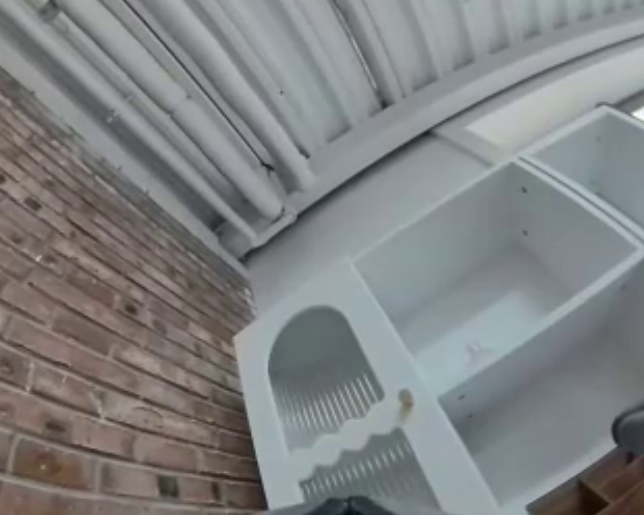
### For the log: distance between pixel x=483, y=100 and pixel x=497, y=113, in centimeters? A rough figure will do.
14

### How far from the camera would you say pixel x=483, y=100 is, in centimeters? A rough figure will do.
139

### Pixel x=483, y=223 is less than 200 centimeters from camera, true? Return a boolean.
true

